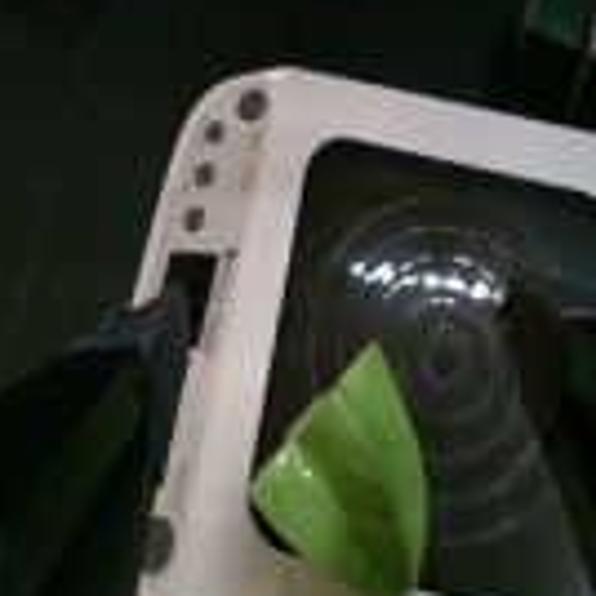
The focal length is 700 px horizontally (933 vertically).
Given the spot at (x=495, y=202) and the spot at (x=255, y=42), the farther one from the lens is the spot at (x=255, y=42).
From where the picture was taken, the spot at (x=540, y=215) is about 261mm away.
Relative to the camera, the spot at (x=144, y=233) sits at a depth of 280mm.
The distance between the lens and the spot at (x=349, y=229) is 263mm.
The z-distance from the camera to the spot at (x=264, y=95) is 280mm.
